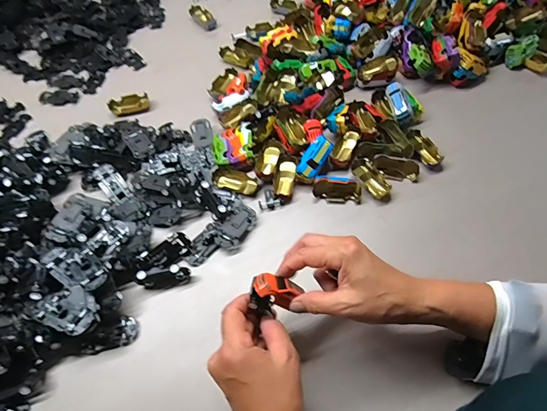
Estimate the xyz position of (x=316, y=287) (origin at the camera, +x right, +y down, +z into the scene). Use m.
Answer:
(0.046, 0.087, 0.372)

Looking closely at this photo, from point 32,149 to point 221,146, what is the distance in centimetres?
29.6

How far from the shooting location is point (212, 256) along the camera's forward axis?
0.471 m

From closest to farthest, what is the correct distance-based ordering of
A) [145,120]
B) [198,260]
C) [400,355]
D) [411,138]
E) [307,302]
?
[307,302]
[400,355]
[198,260]
[411,138]
[145,120]

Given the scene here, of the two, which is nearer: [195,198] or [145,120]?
[195,198]

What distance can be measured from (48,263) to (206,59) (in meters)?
0.442

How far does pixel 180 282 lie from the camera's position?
0.457 metres

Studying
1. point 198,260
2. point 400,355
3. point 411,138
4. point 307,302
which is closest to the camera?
point 307,302

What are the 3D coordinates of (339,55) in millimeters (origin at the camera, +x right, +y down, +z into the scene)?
(114, -251, 615)

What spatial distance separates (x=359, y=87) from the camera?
0.601 metres

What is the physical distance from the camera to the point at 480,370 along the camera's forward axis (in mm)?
323

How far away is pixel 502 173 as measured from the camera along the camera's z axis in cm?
62.6

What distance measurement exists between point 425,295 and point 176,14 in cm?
73.2

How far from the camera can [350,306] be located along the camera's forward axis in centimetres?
30.9

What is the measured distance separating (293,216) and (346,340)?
17.5 centimetres

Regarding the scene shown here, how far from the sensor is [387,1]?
65.2 centimetres

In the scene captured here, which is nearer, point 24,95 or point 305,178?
point 305,178

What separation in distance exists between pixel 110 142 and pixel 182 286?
0.858ft

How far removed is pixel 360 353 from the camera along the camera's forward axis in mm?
393

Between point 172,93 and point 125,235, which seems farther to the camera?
point 172,93

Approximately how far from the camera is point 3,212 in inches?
18.61

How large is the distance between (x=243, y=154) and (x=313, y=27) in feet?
0.990

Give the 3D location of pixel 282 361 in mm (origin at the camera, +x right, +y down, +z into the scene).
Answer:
(9, 137, 307)
